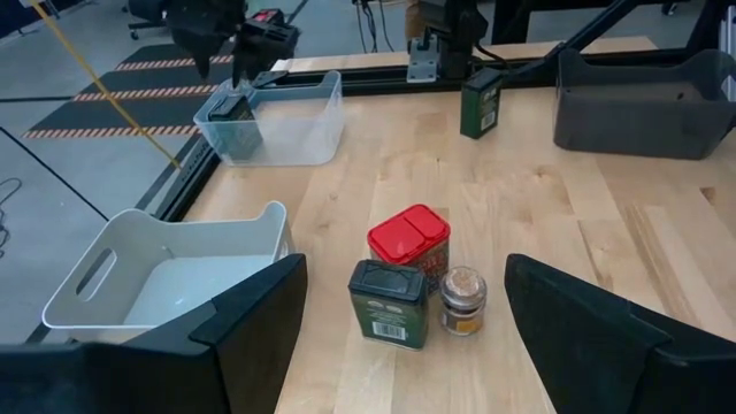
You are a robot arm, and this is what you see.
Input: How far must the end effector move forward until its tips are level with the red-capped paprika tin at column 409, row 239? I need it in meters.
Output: About 0.19 m along the axis.
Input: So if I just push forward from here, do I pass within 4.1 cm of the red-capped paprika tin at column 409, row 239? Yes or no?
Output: No.
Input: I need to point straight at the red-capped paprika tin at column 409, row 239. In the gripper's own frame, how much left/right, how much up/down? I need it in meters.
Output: The gripper should go 0.02 m to the right and 0.08 m down.
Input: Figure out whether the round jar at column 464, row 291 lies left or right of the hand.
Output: Right for the round jar at column 464, row 291.
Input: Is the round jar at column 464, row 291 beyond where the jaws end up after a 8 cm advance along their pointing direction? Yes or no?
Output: Yes.
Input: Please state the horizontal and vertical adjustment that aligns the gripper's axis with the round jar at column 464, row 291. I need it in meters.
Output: The sideways and vertical offset from the gripper's axis to the round jar at column 464, row 291 is 0.06 m to the right and 0.11 m down.
